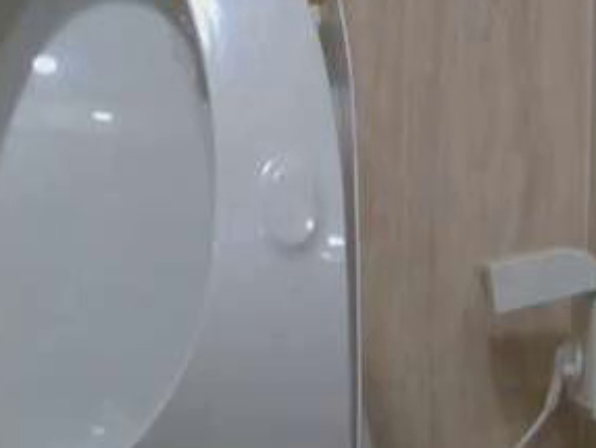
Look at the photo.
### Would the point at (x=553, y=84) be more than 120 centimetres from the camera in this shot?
no

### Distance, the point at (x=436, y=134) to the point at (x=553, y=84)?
They're about 14.1 centimetres apart.

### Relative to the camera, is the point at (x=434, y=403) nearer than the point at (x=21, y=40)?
no

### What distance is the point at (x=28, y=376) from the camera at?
The camera is 46.5 centimetres from the point at (x=28, y=376).

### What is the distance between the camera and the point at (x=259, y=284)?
It's 39.5 centimetres away.

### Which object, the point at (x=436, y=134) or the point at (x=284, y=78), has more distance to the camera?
The point at (x=436, y=134) is more distant.

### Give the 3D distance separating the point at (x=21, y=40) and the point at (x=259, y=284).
The distance is about 23.3 centimetres.

